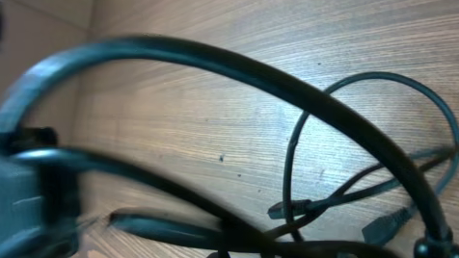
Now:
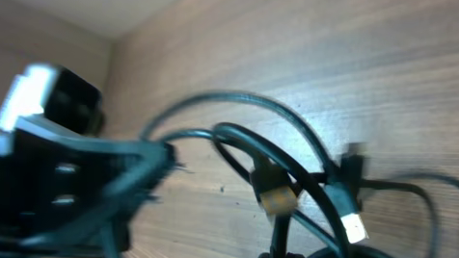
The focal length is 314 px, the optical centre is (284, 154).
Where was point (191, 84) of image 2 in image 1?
[187, 35]
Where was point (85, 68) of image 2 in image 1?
[65, 15]
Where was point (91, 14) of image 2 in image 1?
out of view
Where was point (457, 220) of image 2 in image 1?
out of view
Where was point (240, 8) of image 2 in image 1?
out of view
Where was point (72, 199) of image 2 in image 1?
moved
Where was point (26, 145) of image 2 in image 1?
moved
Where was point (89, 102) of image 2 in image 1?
moved
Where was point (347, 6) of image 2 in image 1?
out of view
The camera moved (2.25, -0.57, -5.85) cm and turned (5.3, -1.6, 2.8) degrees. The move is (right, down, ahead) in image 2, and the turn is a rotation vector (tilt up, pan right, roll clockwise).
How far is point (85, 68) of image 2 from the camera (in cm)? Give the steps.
Same point in image 1: (65, 15)
Lens distortion: small
Corrected for the turn = (65, 15) rotated by (-5.3, 1.6, -2.8) degrees = (79, 61)
Shift in y = 61 − 68 = -7 px, too small to triangulate
Depth by eye ≈ 82.3 cm
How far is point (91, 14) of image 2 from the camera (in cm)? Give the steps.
Same point in image 1: out of view, so can't triangulate
Depth by eye ≈ 74.3 cm
